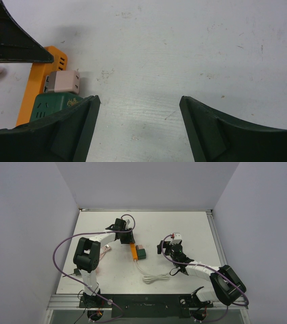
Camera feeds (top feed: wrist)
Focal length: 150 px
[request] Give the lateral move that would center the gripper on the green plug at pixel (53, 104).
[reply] left: 12.8 cm
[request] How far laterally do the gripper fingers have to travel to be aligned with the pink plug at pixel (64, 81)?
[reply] left: 13.0 cm
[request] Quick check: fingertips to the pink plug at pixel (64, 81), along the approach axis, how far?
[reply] around 7.7 cm
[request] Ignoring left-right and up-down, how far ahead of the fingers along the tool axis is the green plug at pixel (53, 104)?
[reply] around 2.9 cm
